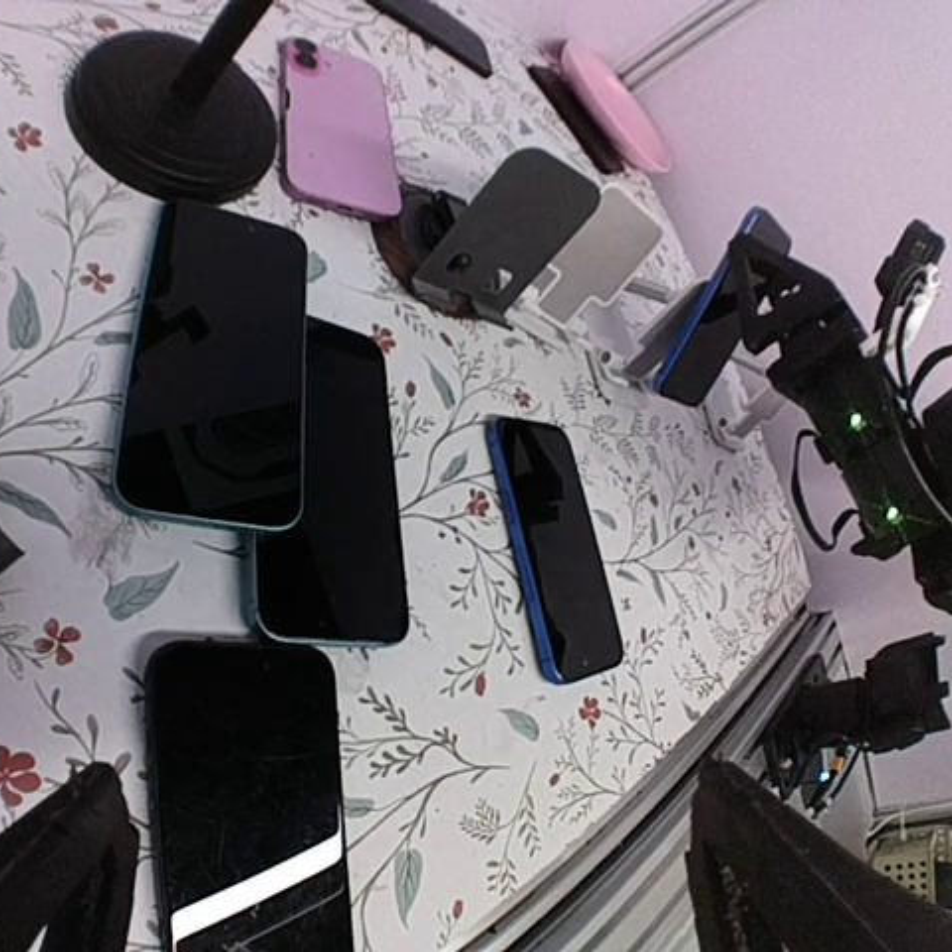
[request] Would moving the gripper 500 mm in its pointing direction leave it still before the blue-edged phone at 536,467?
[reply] no
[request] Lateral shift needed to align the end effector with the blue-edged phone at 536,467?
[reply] 70 mm to the right
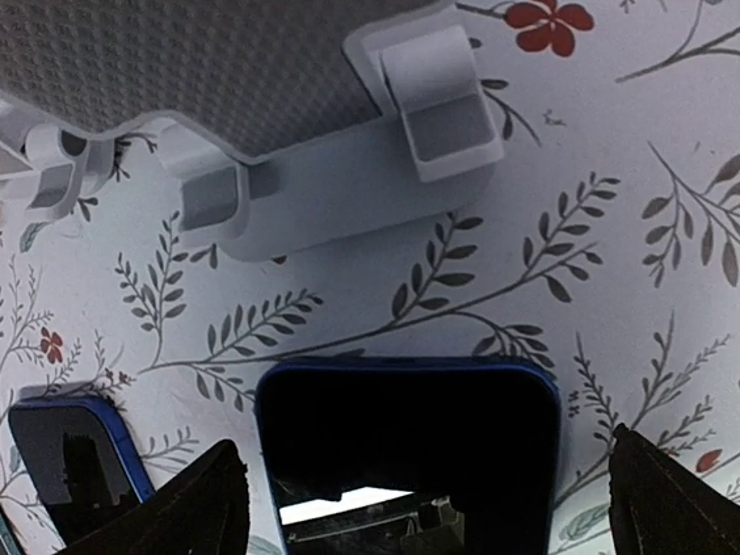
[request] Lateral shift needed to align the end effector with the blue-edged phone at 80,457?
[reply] 119 mm to the left
